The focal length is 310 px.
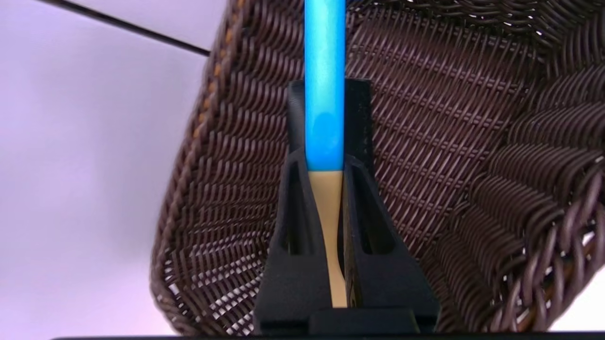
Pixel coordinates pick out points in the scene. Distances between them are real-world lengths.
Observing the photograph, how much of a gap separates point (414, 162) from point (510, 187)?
68 millimetres

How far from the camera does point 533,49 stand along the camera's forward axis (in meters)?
0.18

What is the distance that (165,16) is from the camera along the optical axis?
159 millimetres

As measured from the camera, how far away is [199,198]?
0.21 meters

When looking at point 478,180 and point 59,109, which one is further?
point 478,180

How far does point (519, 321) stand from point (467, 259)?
0.163 ft

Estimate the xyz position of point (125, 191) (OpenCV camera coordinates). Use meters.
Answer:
(-0.115, 0.013, 0.197)

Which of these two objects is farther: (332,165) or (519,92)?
(519,92)

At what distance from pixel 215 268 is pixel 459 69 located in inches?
9.03

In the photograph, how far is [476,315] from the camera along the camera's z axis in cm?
13.1

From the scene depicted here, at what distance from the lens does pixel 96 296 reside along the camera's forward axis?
0.23 meters

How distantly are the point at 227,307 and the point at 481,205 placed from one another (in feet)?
0.62

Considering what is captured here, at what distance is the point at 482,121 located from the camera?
19.3 cm

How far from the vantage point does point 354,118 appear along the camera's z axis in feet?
0.61

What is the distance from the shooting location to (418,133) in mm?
213

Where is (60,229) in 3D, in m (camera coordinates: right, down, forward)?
(-0.146, 0.035, 0.183)
